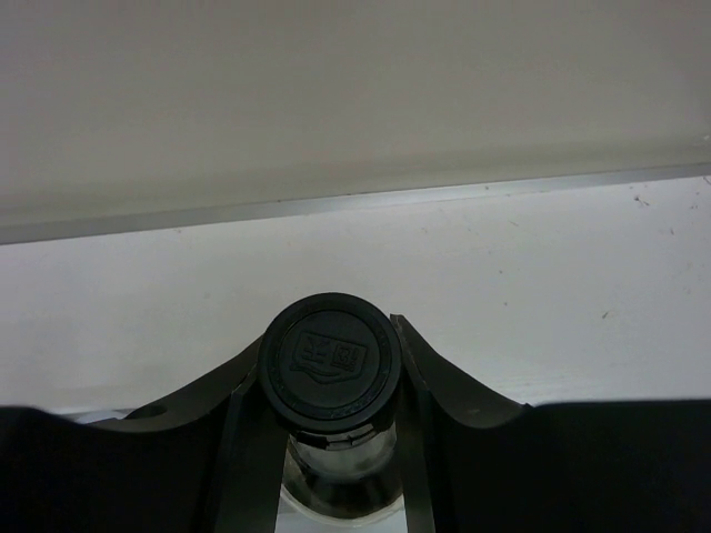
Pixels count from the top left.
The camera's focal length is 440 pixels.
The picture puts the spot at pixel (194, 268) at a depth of 0.427 m.
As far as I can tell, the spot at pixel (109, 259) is 0.436 m from the camera.
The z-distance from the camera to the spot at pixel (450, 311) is 0.393 m.
